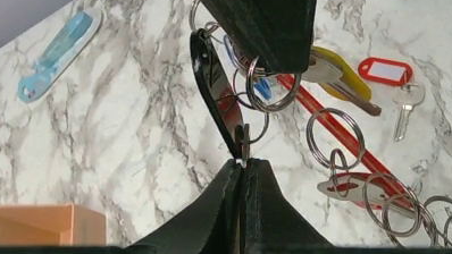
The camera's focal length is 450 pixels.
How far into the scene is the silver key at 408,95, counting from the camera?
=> ~0.361 m.
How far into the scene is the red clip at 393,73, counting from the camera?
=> ~0.373 m.
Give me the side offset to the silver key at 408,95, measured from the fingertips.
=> 0.123 m to the right.
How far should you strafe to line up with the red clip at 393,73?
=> 0.114 m to the right.
